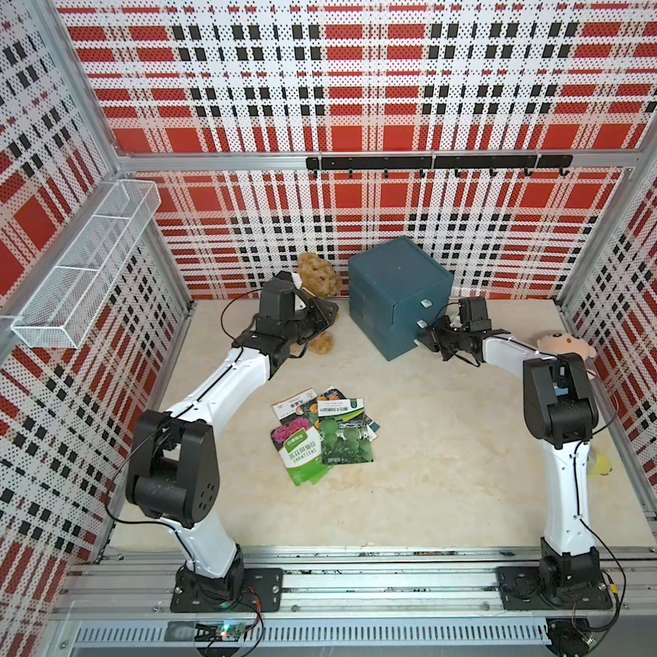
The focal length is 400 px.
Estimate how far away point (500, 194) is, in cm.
101.8
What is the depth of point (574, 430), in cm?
61.8
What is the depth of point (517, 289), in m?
1.260
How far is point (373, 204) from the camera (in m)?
1.044
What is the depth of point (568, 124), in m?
0.875
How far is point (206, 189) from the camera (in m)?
0.987
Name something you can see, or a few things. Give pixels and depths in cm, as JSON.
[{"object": "black hook rail", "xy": [563, 162], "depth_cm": 90.9}]
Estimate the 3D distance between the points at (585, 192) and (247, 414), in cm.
100.6
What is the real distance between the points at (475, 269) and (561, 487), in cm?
74.4
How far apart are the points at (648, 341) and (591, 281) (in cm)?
28.8
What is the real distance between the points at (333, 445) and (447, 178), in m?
0.696
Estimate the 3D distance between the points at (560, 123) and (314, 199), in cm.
58.5
